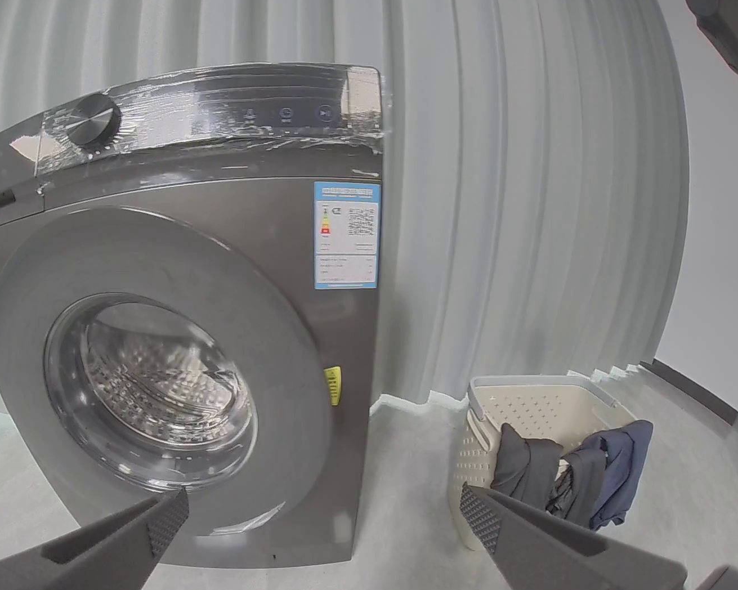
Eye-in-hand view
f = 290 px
Of pixel (528, 464) and pixel (223, 444), which one is farther from the camera?
Answer:
pixel (528, 464)
Out of pixel (530, 416) and pixel (294, 123), which is closer in?
Answer:
pixel (294, 123)
Is the camera closer to pixel (320, 562) than to pixel (405, 342)?
Answer:
yes
what depth is pixel (93, 123) at
Measure in millimetres.
Answer:
189 mm
